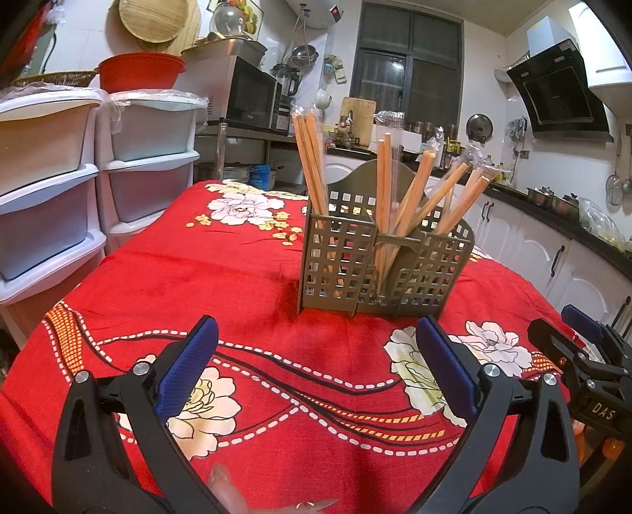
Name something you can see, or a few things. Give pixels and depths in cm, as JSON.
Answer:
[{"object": "olive-grey plastic caddy", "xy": [379, 269], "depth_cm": 24.1}, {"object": "table", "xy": [245, 276], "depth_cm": 28.5}]

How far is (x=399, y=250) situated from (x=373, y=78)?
2597 mm

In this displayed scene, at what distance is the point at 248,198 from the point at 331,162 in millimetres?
1383

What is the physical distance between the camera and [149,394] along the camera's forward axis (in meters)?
0.054

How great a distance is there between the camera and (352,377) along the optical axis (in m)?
0.175

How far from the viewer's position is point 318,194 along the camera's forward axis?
20.4cm

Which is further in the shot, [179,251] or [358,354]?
[179,251]

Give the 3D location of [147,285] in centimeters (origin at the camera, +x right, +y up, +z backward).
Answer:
(-19.3, -3.8, -23.1)

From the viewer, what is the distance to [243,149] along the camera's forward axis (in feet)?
4.840

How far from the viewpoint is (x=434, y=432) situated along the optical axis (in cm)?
12.5

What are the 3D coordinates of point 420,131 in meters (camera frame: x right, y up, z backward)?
(1.017, 1.166, -1.999)

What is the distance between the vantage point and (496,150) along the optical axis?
1.740 meters

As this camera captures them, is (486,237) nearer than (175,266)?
No

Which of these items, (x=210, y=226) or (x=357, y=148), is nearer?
(x=210, y=226)

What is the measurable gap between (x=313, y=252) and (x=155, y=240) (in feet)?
0.889

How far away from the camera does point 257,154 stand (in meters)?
1.698

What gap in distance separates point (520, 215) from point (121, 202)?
1.545m

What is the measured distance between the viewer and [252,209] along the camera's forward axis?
19.47 inches
